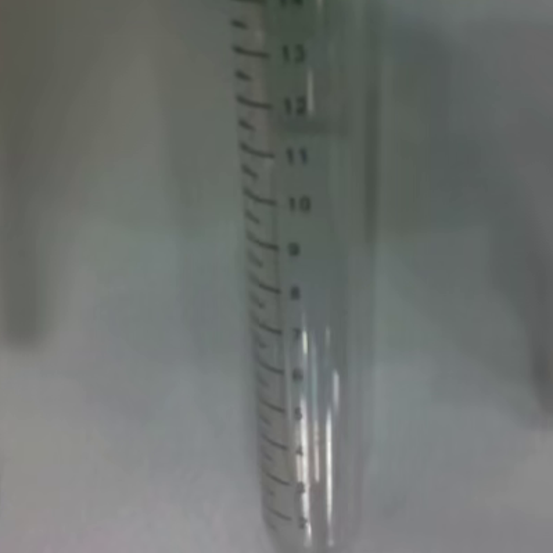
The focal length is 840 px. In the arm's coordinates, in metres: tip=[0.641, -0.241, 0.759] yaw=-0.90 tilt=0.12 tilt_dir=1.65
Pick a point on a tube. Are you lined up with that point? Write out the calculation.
Tube: at (301, 248)
Going straight down, the gripper lands at: (287, 345)
Offset right in the picture: about 0.001 m
Offset up in the picture: about 0.018 m
Picture right, in the arm's axes = (cos(yaw), sin(yaw)) = (cos(-0.90), sin(-0.90)) = (0.622, -0.783)
Picture up, in the arm's axes = (-sin(yaw), cos(yaw)) = (0.783, 0.622)
Move = offset right * picture right + offset up * picture up = 0.001 * (0.622, -0.783) + 0.018 * (0.783, 0.622) = (0.015, 0.010) m
New position = tip + move = (0.641, -0.241) + (0.015, 0.010) = (0.656, -0.231) m
Distance to move = sqrt(0.015^2 + 0.010^2) = 0.018 m
Lined up (within 0.02 m)? 0.018 < 0.02, so yes
